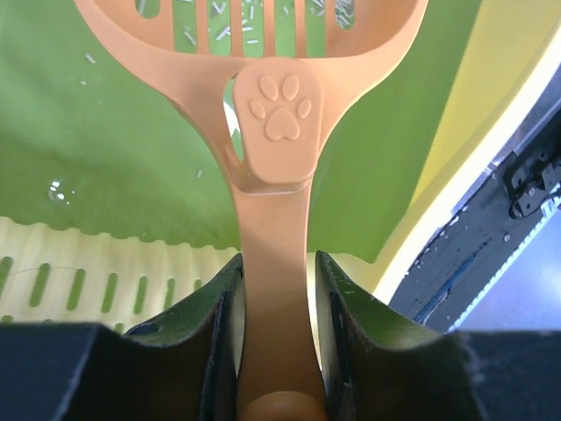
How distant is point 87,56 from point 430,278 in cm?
34.5

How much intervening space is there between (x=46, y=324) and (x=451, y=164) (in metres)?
0.16

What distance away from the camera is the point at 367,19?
4.55 inches

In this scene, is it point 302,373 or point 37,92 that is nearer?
point 302,373

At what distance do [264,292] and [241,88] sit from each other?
0.189 feet

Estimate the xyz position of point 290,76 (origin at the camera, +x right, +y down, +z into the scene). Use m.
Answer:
(0.003, -0.034, 0.090)

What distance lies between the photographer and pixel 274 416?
0.327ft

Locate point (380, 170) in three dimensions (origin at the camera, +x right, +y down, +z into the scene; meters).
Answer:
(0.062, -0.025, 0.219)

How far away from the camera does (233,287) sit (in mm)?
110

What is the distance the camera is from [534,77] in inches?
5.43

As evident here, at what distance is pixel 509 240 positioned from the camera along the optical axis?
0.40m

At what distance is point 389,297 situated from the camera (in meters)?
0.19

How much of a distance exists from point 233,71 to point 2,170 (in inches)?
6.37

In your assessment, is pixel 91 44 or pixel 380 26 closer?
pixel 380 26

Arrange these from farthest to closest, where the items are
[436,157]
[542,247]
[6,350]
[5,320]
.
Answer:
[542,247]
[436,157]
[5,320]
[6,350]

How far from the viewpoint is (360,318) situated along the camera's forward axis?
80mm

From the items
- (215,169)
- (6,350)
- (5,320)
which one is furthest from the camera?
(215,169)

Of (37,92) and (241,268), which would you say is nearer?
(241,268)

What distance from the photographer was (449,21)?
195 mm

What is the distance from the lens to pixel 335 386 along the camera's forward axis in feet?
0.32

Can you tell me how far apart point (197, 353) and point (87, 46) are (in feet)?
0.61

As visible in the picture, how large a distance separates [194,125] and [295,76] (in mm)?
31

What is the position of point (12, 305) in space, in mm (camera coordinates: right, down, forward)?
(-97, 34, 129)
